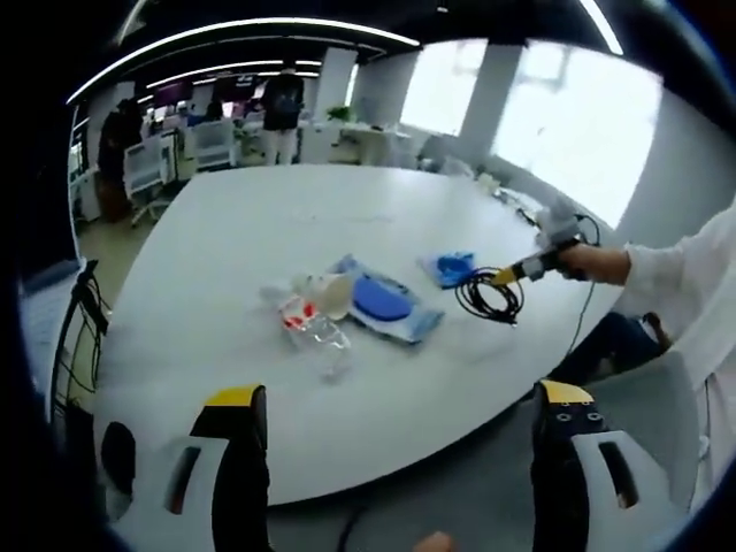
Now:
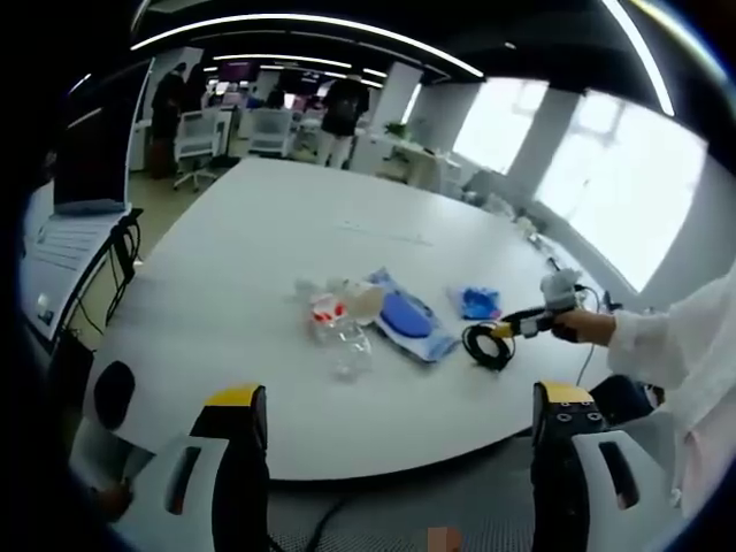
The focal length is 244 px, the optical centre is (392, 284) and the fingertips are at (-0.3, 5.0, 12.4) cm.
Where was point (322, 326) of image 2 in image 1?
[294, 331]
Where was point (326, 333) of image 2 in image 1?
[300, 338]
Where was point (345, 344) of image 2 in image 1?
[322, 345]
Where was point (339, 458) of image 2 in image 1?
[343, 465]
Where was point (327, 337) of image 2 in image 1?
[302, 342]
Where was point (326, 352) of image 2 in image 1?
[305, 357]
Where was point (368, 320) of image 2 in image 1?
[342, 313]
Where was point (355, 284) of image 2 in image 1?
[319, 278]
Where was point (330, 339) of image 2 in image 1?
[306, 343]
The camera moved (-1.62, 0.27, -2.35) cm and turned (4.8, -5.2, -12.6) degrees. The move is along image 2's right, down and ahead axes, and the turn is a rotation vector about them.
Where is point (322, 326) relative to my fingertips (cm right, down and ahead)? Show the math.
In image 1: (294, 331)
Lens distortion: too large to triangulate
Estimated depth: about 32.2 cm
Right of the camera: about -9.6 cm
Down from the camera: about 5.7 cm
Offset = (right, down, depth) - fingertips = (-9.6, 5.7, 32.2) - (-0.3, 5.0, 12.4) = (-9.3, 0.7, 19.8) cm
Is that point where the fingertips would close? no
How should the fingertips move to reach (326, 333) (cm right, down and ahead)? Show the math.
In image 1: (300, 338)
Lens distortion: too large to triangulate
Estimated depth: about 32.6 cm
Right of the camera: about -9.2 cm
Down from the camera: about 6.8 cm
Offset = (right, down, depth) - fingertips = (-9.2, 6.8, 32.6) - (-0.3, 5.0, 12.4) = (-8.9, 1.8, 20.2) cm
Is that point where the fingertips would close? no
